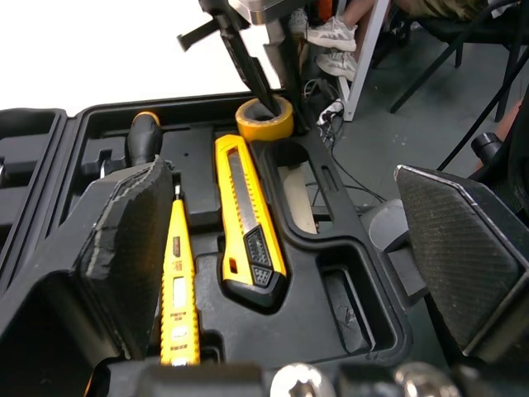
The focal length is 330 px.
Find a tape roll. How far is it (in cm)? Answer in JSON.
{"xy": [258, 123], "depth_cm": 25.0}
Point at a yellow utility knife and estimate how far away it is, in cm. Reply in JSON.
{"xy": [254, 270], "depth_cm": 18.2}
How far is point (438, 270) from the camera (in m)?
0.08
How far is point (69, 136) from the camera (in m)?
0.25
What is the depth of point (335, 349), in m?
0.16
